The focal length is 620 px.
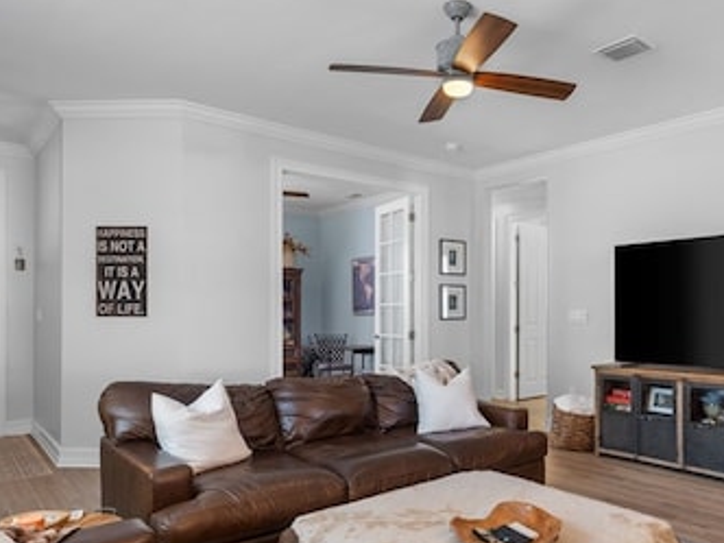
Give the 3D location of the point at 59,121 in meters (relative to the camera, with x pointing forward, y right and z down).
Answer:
(5.06, -2.18, -1.09)

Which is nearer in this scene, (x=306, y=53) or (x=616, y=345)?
(x=306, y=53)

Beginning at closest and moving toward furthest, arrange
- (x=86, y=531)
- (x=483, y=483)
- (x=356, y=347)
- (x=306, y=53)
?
1. (x=86, y=531)
2. (x=483, y=483)
3. (x=306, y=53)
4. (x=356, y=347)

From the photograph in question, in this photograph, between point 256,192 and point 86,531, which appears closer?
point 86,531

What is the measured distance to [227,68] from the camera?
162 inches

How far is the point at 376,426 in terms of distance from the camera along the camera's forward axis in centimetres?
383

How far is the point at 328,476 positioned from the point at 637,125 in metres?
3.69

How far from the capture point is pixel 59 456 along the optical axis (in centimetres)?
487

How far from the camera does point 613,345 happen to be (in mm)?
4994

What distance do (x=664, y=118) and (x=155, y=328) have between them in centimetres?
415

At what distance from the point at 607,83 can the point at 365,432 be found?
8.92 ft

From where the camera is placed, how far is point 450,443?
340 cm

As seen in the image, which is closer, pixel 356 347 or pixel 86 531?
pixel 86 531

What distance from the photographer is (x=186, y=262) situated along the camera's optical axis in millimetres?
4880

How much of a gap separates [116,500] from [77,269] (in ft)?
7.33

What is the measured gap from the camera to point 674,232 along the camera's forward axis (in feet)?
15.3

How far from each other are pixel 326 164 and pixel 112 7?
237cm

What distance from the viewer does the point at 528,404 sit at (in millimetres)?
7379

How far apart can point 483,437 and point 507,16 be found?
226 centimetres

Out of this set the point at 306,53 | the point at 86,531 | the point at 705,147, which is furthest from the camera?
the point at 705,147

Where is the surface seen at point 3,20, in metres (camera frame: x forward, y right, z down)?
(3.60, -1.80, -1.27)

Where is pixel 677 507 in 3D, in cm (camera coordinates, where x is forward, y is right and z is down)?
(344, 190, 142)

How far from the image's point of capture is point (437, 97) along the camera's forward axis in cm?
326
